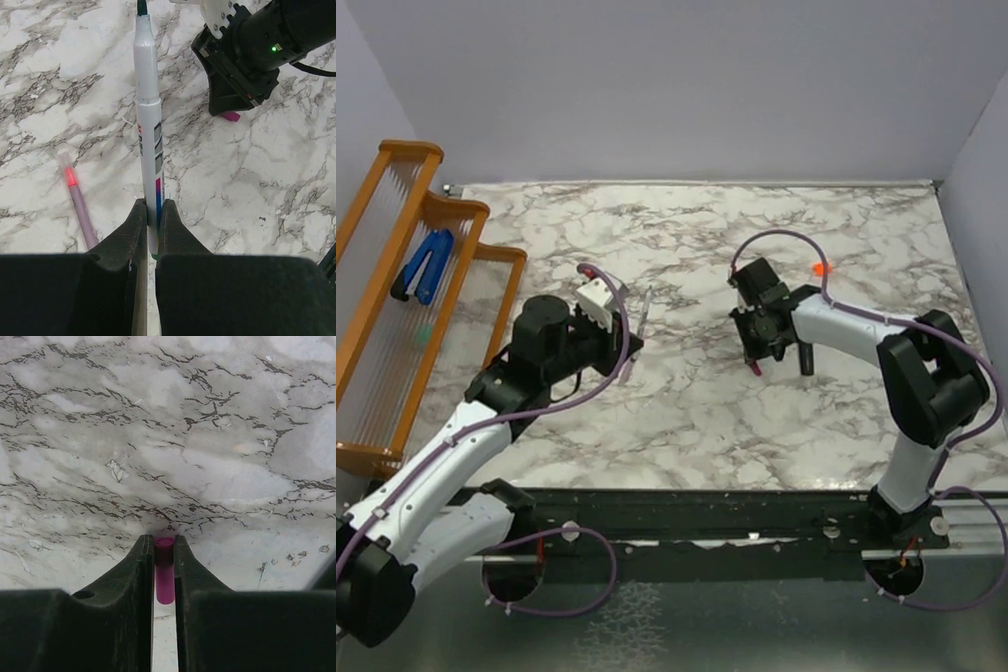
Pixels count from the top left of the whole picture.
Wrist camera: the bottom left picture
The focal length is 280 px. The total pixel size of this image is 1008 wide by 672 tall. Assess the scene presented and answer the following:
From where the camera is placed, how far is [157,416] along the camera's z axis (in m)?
0.125

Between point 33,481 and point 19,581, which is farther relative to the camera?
point 19,581

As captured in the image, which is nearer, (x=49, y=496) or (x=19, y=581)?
(x=49, y=496)

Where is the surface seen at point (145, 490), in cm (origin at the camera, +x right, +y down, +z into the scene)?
(-1.2, -0.7, 14.1)

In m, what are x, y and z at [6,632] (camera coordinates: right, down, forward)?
(-0.018, 0.015, 0.031)

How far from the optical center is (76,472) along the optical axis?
0.139 m

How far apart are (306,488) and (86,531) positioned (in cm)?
11.9

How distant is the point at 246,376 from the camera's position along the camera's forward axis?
115mm

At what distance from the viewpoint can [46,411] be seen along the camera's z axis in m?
0.126

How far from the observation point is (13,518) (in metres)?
0.153

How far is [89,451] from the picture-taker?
13.4cm

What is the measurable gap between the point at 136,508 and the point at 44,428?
0.058m

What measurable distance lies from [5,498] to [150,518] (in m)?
0.079

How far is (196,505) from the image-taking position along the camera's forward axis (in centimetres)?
14.3

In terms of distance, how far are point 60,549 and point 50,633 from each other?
13.5 centimetres

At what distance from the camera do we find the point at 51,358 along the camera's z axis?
0.116 metres

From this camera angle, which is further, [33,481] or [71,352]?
[33,481]
